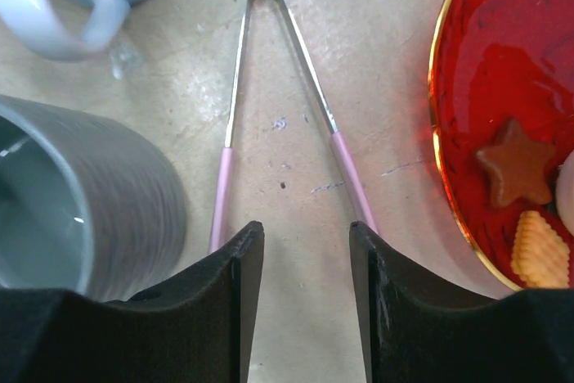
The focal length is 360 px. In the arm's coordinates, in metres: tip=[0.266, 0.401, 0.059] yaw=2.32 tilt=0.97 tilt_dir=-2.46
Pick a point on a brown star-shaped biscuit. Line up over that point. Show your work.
Brown star-shaped biscuit: at (513, 159)
Spot straight below the gripper: (300, 226)
Error right in the image ≈ 0.111 m
Error up in the image ≈ 0.034 m
Image right, in the arm's axes = (cos(yaw), sin(yaw)) = (cos(2.32), sin(2.32)) = (-0.681, 0.732)
Image up, in the arm's axes = (-sin(yaw), cos(yaw)) = (-0.732, -0.681)
Move = error right × image right + error up × image up = 0.111 × (-0.681, 0.732) + 0.034 × (-0.732, -0.681) = (-0.100, 0.058) m
New position = tip + move = (0.266, 0.401) + (-0.100, 0.058) = (0.166, 0.459) m
Length of the move = √((-0.100)² + 0.058²) = 0.116 m
Already lined up (within 0.02 m)? 0.116 ≥ 0.02, so no
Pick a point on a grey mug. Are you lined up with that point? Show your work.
Grey mug: at (24, 221)
Spot straight below the gripper: (300, 226)
Error right in the image ≈ -0.135 m
Error up in the image ≈ 0.004 m
Image right, in the arm's axes = (cos(yaw), sin(yaw)) = (cos(2.32), sin(2.32)) = (-0.681, 0.732)
Image up, in the arm's axes = (-sin(yaw), cos(yaw)) = (-0.732, -0.681)
Move = error right × image right + error up × image up = -0.135 × (-0.681, 0.732) + 0.004 × (-0.732, -0.681) = (0.089, -0.102) m
New position = tip + move = (0.266, 0.401) + (0.089, -0.102) = (0.355, 0.299) m
Length of the move = √(0.089² + (-0.102)²) = 0.135 m
Lined up (within 0.02 m)? 0.135 ≥ 0.02, so no
